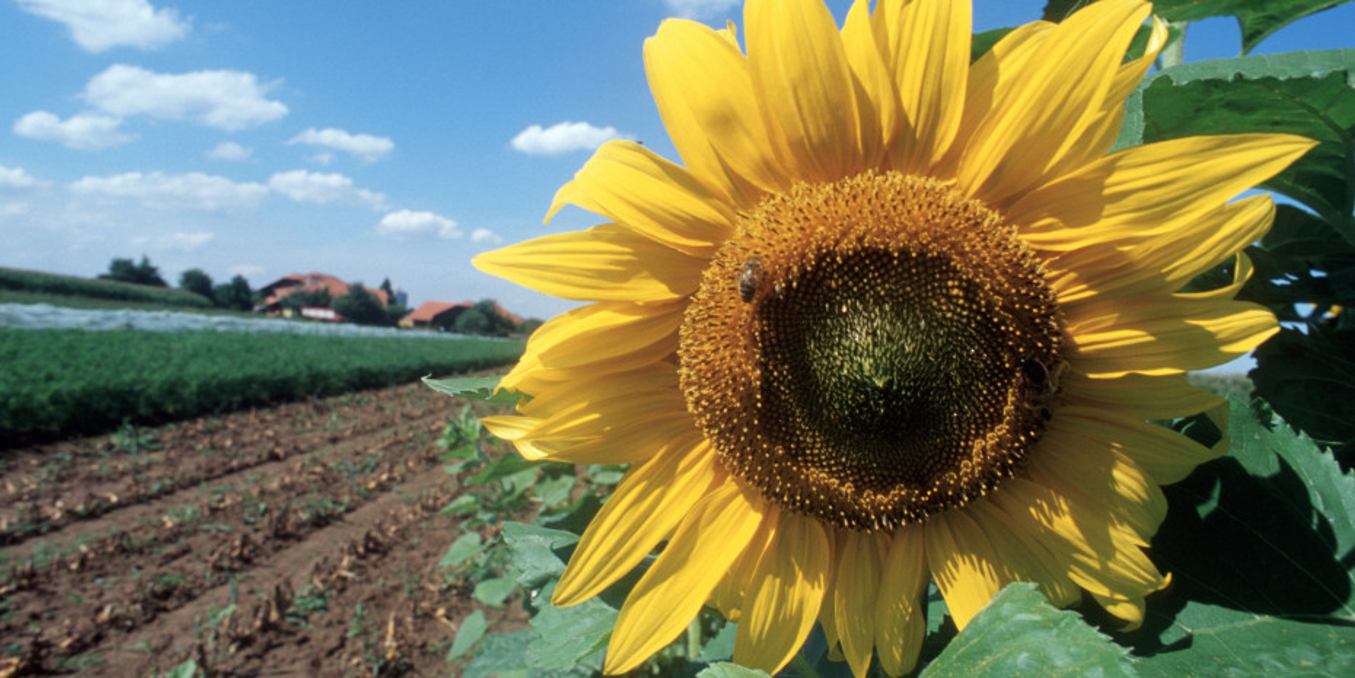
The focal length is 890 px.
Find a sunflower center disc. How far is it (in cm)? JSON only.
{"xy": [872, 349], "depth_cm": 33.3}
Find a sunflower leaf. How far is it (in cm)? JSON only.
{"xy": [1262, 111], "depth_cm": 30.0}
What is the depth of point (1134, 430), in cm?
29.5
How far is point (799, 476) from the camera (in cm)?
33.7
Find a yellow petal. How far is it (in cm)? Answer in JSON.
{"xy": [1150, 187], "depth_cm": 27.6}
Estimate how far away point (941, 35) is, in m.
0.286
